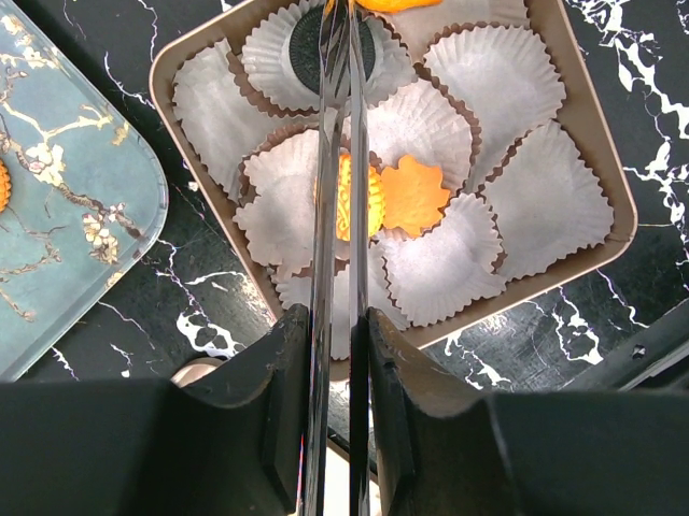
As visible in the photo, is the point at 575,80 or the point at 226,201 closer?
the point at 575,80

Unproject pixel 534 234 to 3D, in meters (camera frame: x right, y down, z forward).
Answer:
(0.108, -0.016, 0.240)

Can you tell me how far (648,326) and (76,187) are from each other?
38.1 cm

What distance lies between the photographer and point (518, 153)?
22.7cm

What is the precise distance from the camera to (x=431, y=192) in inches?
9.09

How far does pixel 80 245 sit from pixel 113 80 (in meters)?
0.101

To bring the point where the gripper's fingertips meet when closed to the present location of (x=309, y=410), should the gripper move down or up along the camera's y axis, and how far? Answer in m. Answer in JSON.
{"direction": "down", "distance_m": 0.026}

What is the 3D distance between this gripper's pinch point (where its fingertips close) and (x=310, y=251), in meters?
0.091

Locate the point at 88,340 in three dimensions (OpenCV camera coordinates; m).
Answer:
(-0.170, 0.052, 0.275)

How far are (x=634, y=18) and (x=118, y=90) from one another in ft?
0.978

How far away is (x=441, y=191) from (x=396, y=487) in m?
0.183

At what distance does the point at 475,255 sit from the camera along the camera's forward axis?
0.774 feet

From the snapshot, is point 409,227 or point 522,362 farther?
point 522,362

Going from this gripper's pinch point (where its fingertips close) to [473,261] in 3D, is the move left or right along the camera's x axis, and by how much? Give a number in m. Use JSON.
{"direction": "right", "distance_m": 0.074}

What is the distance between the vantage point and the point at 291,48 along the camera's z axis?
222mm

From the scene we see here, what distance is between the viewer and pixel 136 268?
26.5cm

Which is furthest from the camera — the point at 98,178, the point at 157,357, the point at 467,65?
the point at 157,357

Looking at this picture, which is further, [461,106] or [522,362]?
[522,362]

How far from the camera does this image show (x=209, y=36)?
0.204 meters

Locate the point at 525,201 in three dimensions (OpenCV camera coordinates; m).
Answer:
(0.103, -0.035, 0.240)

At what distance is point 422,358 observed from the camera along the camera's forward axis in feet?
0.319

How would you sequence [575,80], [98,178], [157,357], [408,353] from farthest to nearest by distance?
1. [157,357]
2. [98,178]
3. [575,80]
4. [408,353]

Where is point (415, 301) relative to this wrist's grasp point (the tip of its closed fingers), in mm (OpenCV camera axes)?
(41, 4, 92)

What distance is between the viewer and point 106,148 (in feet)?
0.803

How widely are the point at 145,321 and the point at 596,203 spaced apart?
0.917 ft

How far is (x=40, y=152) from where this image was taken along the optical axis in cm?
24.4
